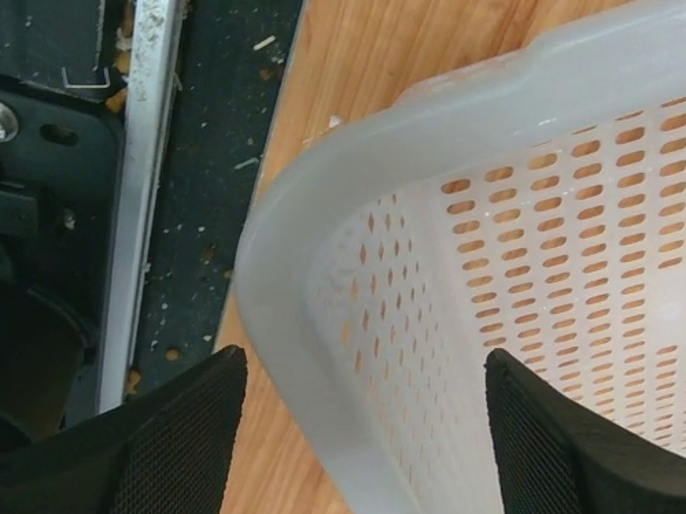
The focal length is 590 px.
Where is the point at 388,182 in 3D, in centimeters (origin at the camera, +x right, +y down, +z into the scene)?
(0.8, -1.2, 9.9)

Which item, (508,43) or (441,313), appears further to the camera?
(441,313)

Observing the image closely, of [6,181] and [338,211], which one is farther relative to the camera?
[6,181]

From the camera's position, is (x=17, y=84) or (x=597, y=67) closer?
(x=597, y=67)

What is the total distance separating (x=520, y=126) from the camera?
93 millimetres

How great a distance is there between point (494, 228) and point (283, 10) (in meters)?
0.110

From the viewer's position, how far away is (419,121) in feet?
0.306

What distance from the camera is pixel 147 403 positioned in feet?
0.343

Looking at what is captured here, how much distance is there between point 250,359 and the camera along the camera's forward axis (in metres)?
0.274

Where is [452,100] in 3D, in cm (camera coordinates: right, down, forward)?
(1.7, -2.4, 9.2)

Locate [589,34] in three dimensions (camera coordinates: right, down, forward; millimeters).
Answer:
(36, -33, 85)

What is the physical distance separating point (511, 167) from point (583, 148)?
0.027m

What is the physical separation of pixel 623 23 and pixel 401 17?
109 millimetres

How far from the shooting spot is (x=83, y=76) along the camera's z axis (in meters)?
0.190

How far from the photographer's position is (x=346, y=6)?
0.592 ft

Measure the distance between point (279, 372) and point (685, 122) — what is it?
0.580ft

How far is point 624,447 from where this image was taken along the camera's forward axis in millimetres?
82

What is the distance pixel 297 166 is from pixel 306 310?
0.095 ft

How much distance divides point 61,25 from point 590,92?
0.157 metres

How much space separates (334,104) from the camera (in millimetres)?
199

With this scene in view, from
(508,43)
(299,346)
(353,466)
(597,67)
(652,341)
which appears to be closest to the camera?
(597,67)

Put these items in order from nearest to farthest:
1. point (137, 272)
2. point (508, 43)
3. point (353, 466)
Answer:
point (353, 466), point (508, 43), point (137, 272)

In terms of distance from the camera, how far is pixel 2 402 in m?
0.189
